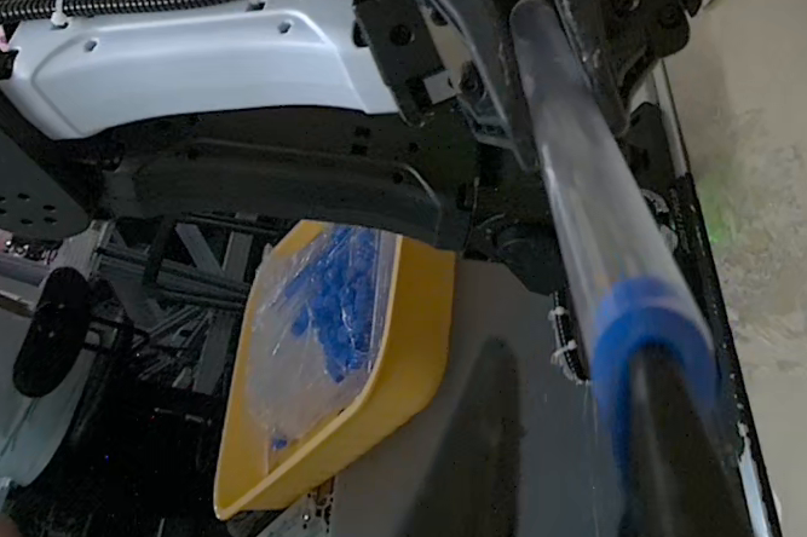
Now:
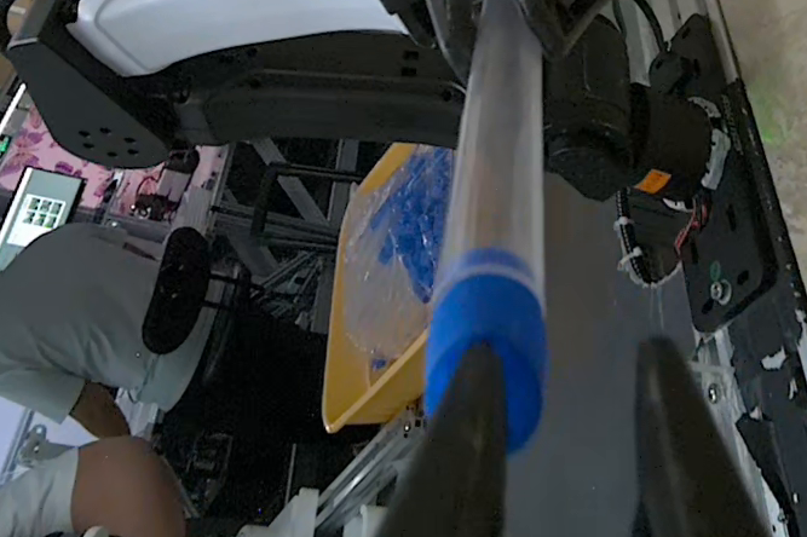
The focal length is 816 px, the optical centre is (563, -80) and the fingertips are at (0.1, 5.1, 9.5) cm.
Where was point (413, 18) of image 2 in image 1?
[407, 92]
